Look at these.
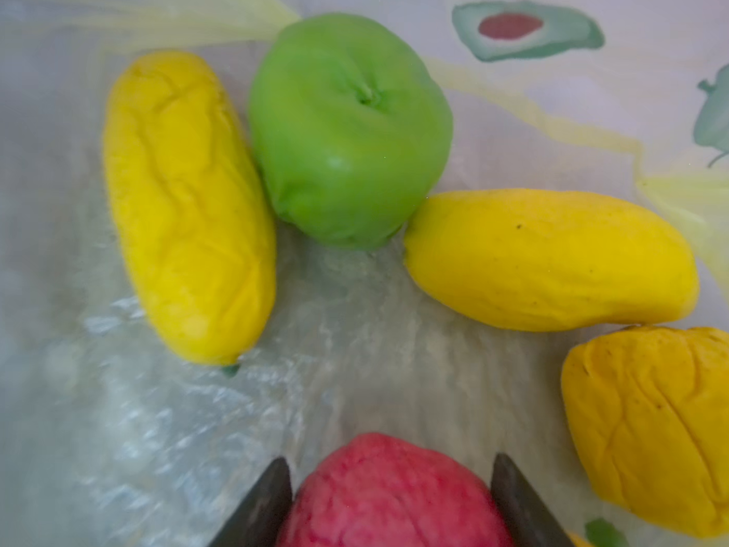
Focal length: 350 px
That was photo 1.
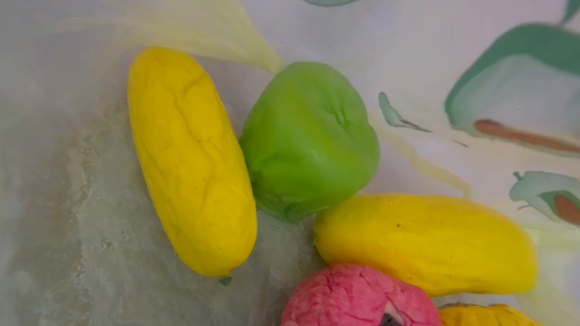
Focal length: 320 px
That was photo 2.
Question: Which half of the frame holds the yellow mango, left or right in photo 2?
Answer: Left.

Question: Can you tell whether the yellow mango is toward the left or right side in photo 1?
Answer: Right.

